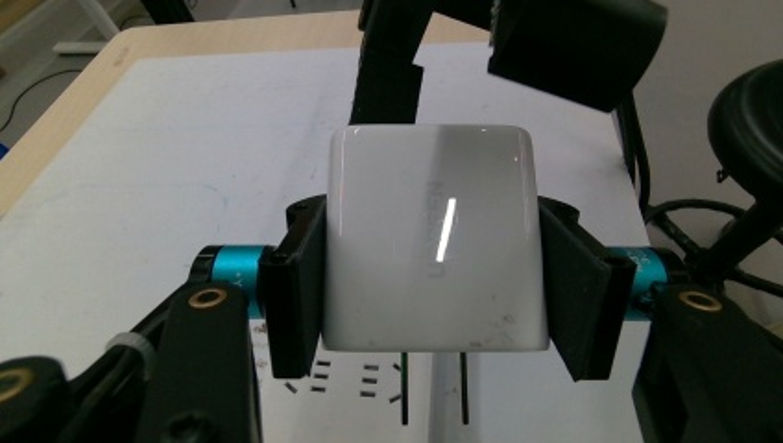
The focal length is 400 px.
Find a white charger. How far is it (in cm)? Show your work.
Pixel: (436, 281)
Endpoints: (435, 126), (435, 349)
Span in pixels = 349 - 126 = 223 px
Real span ~ 4.4 cm
Depth = focal length * real span / span in pixels = 400 * 4.4 / 223 = 7.9 cm
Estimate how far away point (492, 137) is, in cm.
8.1
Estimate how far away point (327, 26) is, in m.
0.46
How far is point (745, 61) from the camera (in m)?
1.30
